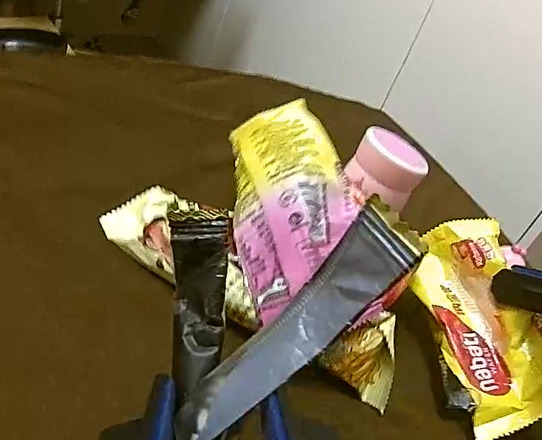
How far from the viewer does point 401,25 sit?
32.42 inches

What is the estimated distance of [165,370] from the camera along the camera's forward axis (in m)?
0.178

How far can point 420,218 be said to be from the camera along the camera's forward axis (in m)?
0.406

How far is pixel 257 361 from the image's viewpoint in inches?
4.18

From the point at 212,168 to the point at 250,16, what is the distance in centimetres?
111.2

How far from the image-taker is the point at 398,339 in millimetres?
258

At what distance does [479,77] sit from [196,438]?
2.480 ft

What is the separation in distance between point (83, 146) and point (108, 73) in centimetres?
12.2

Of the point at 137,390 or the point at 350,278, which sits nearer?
the point at 350,278

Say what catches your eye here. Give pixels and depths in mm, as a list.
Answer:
- brown table (37,216): 213 mm

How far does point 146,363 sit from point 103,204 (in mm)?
100

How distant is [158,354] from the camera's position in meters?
0.183

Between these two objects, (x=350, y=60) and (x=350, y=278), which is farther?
(x=350, y=60)

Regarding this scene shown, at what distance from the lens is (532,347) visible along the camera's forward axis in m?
0.218

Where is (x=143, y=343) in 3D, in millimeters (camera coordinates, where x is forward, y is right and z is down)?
(184, -53, 51)

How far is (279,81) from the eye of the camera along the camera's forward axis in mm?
516

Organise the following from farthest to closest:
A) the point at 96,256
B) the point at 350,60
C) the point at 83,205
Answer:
the point at 350,60 > the point at 83,205 > the point at 96,256

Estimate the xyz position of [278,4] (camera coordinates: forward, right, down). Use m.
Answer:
(1.157, 0.035, -0.581)
